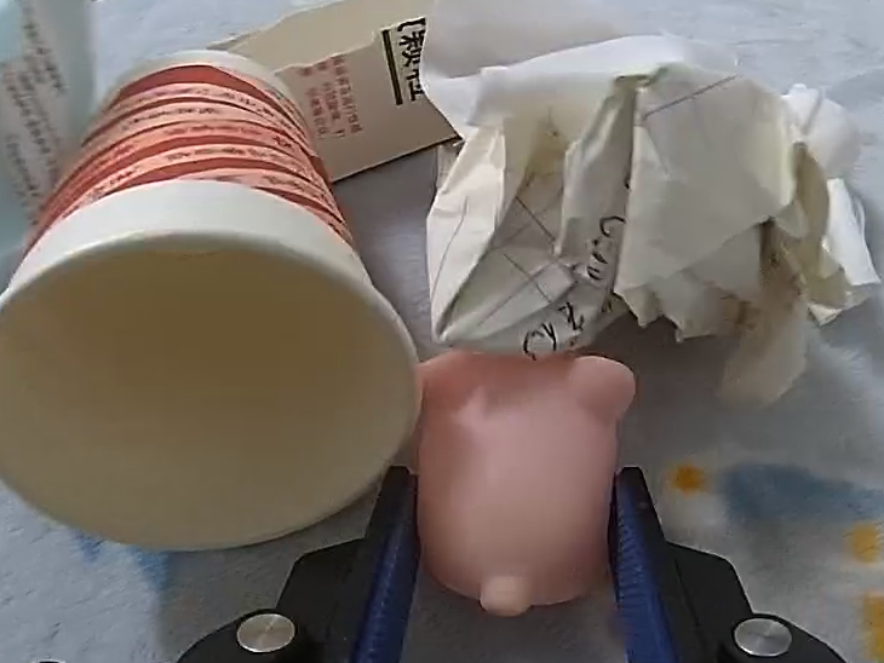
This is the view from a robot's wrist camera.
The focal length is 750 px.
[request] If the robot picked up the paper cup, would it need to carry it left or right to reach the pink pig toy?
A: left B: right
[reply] B
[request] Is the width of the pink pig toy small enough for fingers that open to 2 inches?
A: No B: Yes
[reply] B
